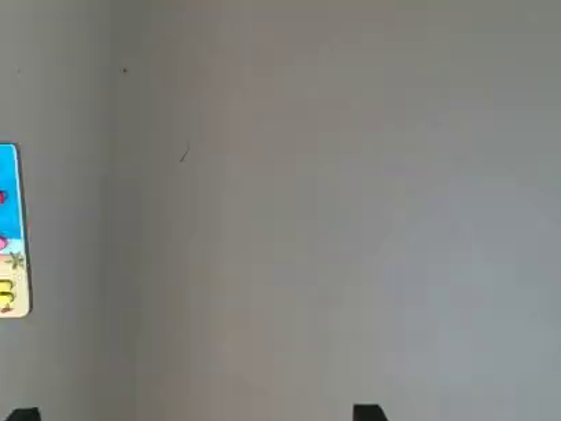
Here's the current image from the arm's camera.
the spot at column 327, row 68 depth value:
52.2 centimetres.
the spot at column 442, row 373 z distance from camera:
57.7 centimetres.
the spot at column 95, row 135 z distance from camera:
51.3 centimetres.
the spot at column 33, row 319 range from camera:
53.3 centimetres.
the spot at column 481, row 119 z distance from camera:
54.2 centimetres.
the spot at column 158, row 175 range from camera:
52.3 centimetres.
